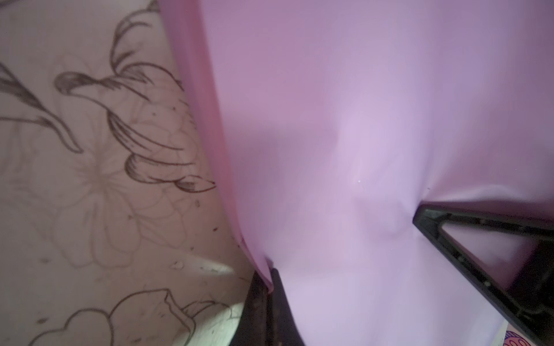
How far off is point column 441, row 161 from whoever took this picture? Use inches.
5 in.
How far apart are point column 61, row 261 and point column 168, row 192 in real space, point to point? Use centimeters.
4 cm.
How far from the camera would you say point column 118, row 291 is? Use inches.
3 in.
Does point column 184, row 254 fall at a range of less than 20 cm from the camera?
Yes.
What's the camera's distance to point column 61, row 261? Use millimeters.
61 mm.
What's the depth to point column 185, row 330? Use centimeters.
8 cm.
